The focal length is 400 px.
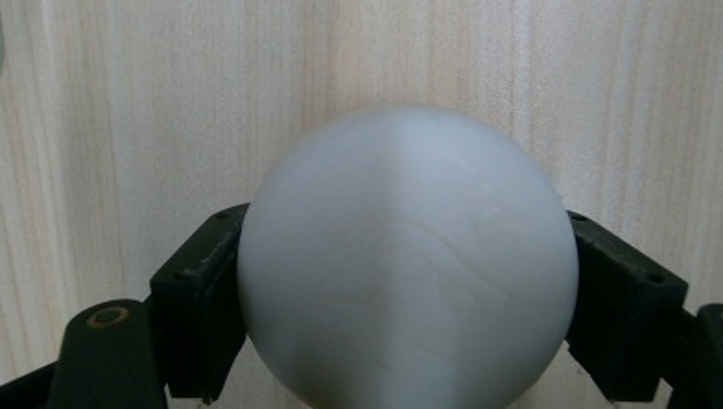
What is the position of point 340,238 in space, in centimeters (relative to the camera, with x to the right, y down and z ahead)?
(-0.3, 0.6, 6.6)

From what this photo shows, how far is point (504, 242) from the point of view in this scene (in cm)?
6.6

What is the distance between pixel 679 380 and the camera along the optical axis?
6.5cm

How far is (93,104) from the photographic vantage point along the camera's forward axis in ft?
0.342

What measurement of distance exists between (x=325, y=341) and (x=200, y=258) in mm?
26

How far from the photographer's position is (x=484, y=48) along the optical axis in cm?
10.1

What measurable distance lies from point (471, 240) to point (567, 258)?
2.0 centimetres

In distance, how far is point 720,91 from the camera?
0.101 metres

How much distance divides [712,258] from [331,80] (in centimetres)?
11.3

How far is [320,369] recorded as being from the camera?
70 millimetres

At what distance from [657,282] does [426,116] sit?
0.047m

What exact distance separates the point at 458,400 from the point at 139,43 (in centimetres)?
11.0

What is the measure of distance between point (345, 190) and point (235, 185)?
2.04 inches

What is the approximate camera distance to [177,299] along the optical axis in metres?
0.065

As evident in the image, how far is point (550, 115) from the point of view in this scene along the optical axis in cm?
10.3

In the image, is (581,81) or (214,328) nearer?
(214,328)

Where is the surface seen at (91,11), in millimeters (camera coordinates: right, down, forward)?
(-69, -49, 101)

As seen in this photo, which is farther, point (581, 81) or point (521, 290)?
point (581, 81)

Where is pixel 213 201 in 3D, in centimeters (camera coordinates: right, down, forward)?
(-4.0, -0.1, 10.8)

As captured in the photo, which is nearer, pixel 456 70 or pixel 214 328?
pixel 214 328

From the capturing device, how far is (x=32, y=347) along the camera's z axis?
0.378 feet
